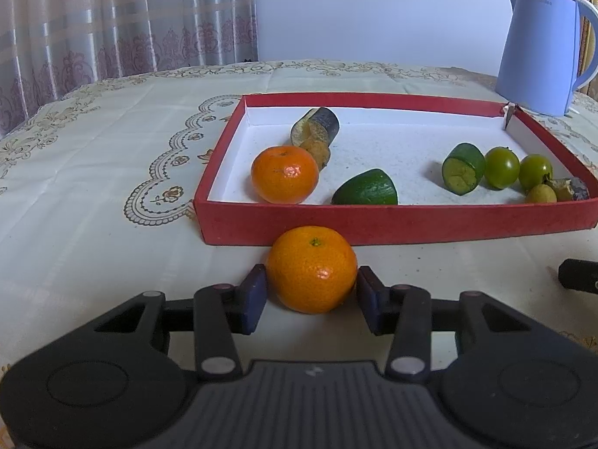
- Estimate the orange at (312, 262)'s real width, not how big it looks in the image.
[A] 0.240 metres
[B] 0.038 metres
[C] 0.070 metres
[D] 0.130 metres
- [B]
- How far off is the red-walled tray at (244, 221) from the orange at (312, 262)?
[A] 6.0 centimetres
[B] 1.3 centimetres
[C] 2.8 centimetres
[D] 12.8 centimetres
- [A]
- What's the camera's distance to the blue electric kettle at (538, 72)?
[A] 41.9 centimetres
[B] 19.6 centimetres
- [A]
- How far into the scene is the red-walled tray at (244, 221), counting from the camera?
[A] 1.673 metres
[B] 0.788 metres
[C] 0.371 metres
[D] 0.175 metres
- [D]
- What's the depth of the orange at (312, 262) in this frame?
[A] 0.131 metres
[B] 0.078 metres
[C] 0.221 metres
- [A]
